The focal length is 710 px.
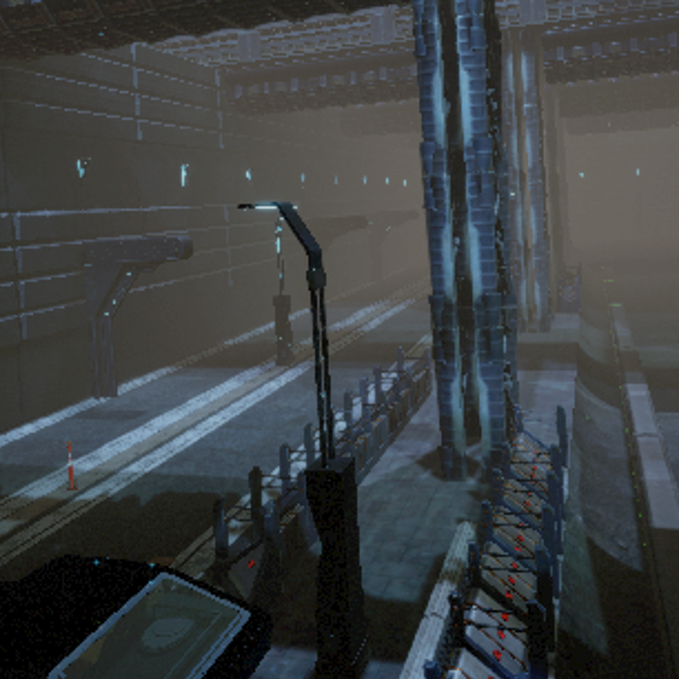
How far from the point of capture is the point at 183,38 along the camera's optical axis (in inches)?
1191

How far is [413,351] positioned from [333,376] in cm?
411

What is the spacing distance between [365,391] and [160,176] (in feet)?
44.5

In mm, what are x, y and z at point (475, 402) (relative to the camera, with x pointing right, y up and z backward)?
(3185, -1315, -16759)

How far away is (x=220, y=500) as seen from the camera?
37.3 ft

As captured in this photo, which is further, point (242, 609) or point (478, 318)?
point (478, 318)

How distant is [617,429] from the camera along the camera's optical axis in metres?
19.8

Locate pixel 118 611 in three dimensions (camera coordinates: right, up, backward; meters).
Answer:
(-1.79, -2.14, -6.41)

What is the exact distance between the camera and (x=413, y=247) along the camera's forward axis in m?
63.9

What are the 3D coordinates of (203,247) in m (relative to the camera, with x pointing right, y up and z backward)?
(-5.57, 3.99, -29.31)

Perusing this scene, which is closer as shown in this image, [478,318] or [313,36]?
[478,318]

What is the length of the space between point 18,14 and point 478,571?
15684 millimetres

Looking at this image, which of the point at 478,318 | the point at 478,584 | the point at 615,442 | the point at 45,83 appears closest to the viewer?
the point at 478,584

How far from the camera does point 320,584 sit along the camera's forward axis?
8.96m

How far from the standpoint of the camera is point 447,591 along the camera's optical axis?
9.18 meters

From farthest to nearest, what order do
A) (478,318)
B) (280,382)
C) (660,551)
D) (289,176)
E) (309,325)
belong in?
(289,176)
(309,325)
(280,382)
(478,318)
(660,551)

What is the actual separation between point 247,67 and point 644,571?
2496cm

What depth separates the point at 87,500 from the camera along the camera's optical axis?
15.2 meters

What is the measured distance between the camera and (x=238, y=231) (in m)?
32.1

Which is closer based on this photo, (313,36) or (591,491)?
(591,491)

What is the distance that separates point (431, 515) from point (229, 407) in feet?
31.0

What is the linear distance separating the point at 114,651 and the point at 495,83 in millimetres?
13041

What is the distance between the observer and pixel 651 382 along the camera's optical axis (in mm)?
24316
